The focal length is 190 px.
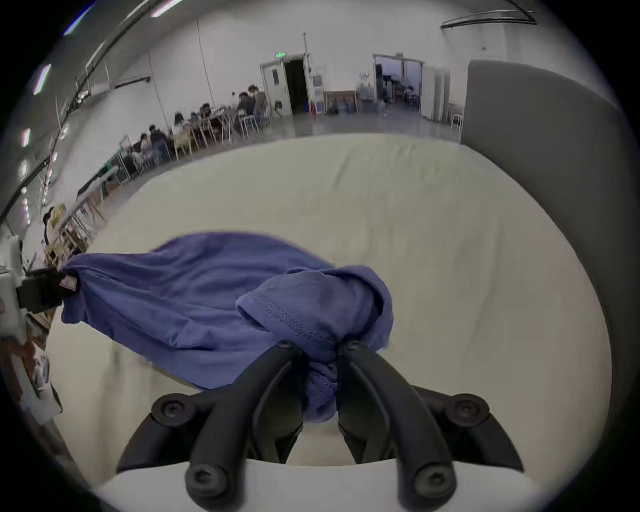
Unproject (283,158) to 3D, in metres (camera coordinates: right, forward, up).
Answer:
(-0.125, 0.595, 0.340)

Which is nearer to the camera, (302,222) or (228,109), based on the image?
(302,222)

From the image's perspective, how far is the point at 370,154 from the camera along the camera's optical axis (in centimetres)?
55.0

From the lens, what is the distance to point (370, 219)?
32.5cm

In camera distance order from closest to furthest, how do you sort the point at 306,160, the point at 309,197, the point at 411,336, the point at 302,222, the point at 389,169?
the point at 411,336 → the point at 302,222 → the point at 309,197 → the point at 389,169 → the point at 306,160

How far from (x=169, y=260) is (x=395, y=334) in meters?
0.393

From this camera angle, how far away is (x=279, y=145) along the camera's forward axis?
737 mm

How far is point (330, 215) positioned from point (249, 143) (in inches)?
169.72

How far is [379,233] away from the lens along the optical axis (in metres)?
0.300

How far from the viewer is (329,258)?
0.275 metres

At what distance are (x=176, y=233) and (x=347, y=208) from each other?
15.66 inches

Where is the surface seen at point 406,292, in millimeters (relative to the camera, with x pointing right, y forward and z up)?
(110, 224, -46)

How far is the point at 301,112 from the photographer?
5.842m

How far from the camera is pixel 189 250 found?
0.989 ft

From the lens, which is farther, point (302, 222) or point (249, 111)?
point (249, 111)

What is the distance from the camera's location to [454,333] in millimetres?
178

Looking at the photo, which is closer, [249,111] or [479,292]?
[479,292]

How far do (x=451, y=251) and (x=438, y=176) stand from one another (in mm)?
297

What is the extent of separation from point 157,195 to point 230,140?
4799 millimetres

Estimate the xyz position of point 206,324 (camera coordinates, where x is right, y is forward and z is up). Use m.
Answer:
(-0.144, 0.205, -0.086)

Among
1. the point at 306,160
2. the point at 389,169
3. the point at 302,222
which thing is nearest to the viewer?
the point at 302,222

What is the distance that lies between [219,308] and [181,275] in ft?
0.379

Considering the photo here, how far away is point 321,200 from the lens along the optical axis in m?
0.378
